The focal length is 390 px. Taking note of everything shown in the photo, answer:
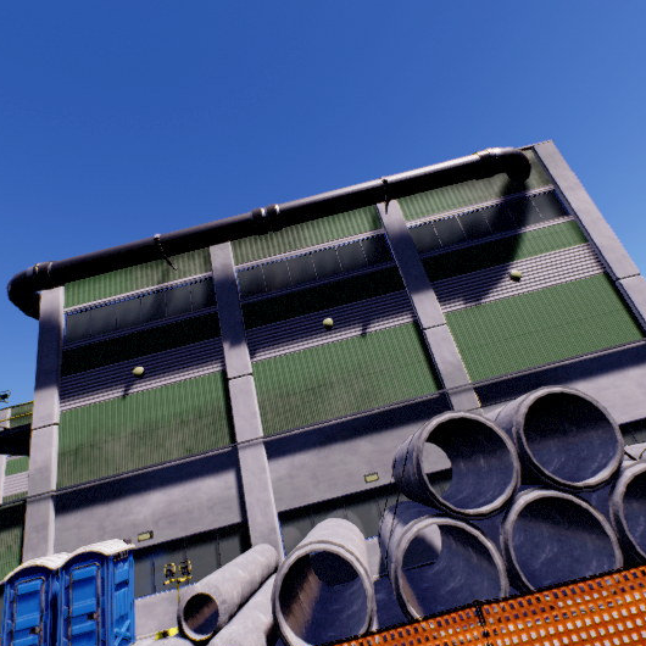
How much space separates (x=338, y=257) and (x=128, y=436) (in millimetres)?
11282

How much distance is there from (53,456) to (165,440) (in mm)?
4325

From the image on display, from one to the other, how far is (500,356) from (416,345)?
316 centimetres

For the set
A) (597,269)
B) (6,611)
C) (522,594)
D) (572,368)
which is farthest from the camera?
(597,269)

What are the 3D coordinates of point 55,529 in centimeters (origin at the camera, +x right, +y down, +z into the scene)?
(-967, 743, 1413)

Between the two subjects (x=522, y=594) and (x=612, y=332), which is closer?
(x=522, y=594)

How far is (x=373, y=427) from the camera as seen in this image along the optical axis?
14572 mm

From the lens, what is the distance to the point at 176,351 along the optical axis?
16302 mm

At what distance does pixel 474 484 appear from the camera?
398 inches

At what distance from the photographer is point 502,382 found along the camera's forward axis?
14.8 metres

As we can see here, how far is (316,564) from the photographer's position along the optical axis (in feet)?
43.0

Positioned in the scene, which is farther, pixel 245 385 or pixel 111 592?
pixel 245 385

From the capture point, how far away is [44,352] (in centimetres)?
1655

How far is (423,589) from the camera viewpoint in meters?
10.1

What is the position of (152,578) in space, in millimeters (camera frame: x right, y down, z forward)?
(-5801, 8661, 13444)

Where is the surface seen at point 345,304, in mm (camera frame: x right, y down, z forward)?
(932, -824, 16488)

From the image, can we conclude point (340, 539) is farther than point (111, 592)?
No

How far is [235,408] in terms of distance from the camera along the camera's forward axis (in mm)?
15012

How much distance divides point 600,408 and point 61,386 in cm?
1840

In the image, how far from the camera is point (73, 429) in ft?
50.6

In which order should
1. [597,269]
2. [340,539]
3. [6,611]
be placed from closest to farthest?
[340,539] < [6,611] < [597,269]

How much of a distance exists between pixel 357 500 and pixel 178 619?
23.6 feet

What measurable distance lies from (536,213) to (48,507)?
906 inches
